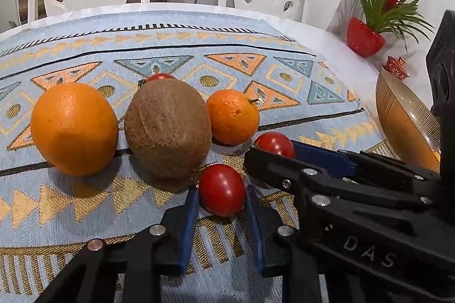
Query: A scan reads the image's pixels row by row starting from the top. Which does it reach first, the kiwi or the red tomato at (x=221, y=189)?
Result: the kiwi
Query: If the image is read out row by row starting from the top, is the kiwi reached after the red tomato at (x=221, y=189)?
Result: no
